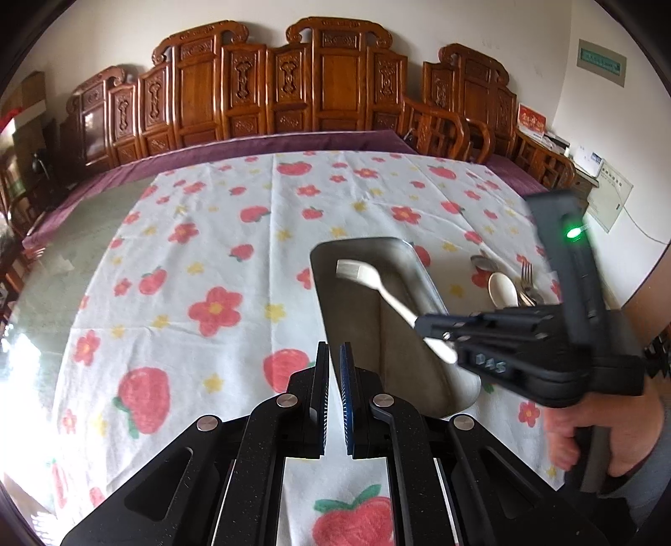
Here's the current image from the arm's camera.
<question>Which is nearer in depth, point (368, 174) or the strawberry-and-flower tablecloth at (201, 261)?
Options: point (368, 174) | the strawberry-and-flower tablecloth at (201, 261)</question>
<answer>the strawberry-and-flower tablecloth at (201, 261)</answer>
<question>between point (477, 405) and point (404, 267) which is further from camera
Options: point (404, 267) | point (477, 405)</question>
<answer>point (404, 267)</answer>
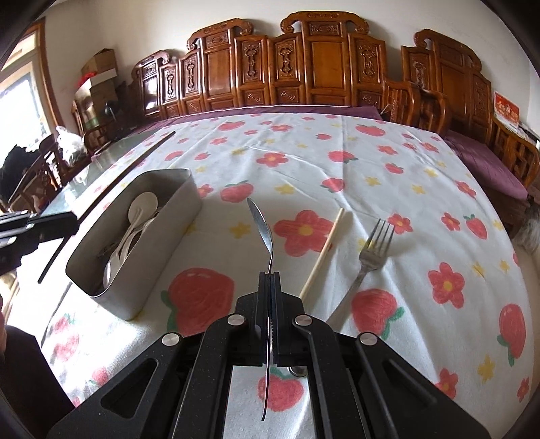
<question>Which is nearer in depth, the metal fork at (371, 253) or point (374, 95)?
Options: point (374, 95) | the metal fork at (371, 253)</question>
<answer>the metal fork at (371, 253)</answer>
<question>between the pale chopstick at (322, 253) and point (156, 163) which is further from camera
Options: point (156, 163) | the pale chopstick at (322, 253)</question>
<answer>point (156, 163)</answer>
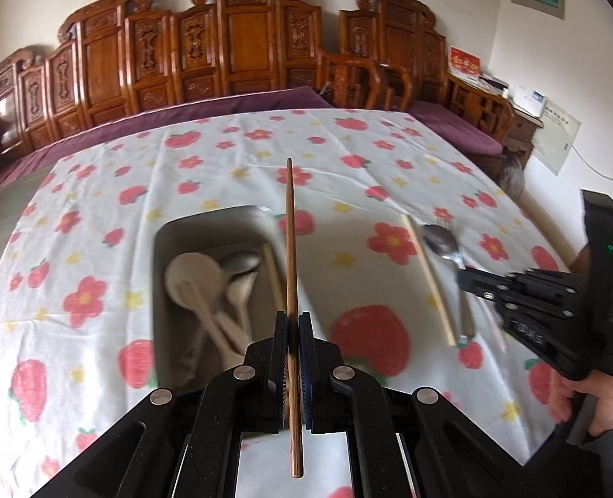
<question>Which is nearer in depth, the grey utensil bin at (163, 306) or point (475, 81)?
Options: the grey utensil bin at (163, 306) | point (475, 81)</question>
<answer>the grey utensil bin at (163, 306)</answer>
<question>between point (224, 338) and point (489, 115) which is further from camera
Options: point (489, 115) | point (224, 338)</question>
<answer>point (489, 115)</answer>
